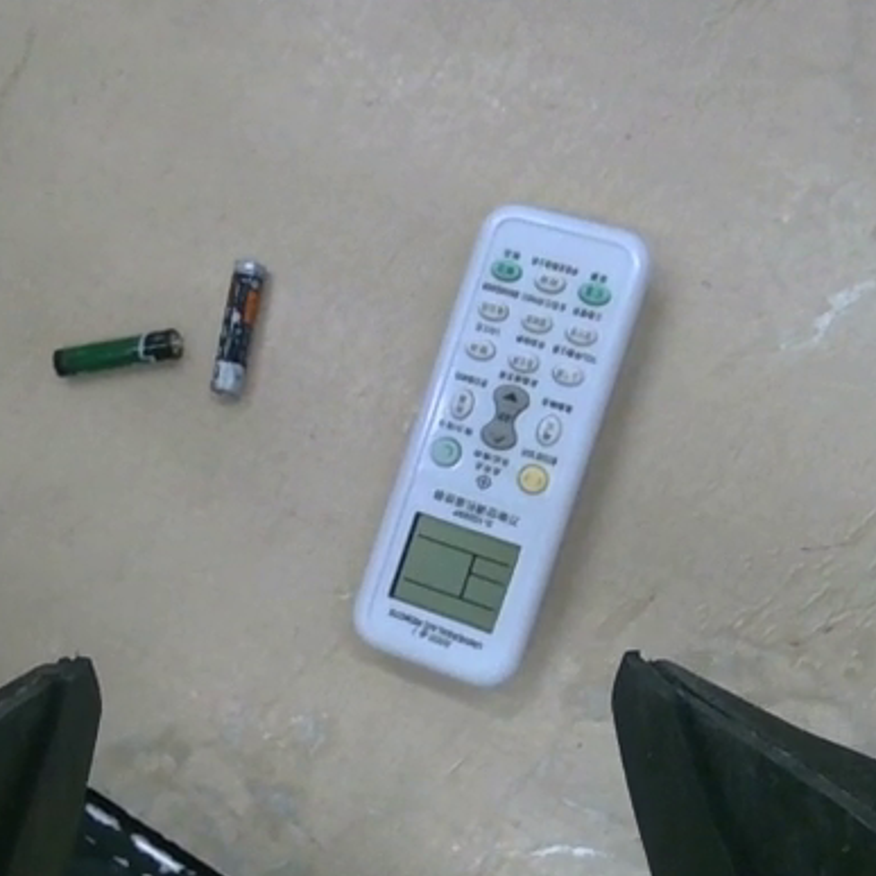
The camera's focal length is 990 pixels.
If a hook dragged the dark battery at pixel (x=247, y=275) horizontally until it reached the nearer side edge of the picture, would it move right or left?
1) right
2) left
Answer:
2) left
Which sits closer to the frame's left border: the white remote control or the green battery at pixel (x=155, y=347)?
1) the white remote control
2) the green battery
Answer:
2) the green battery
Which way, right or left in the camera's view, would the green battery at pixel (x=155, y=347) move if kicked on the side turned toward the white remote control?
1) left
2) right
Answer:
1) left
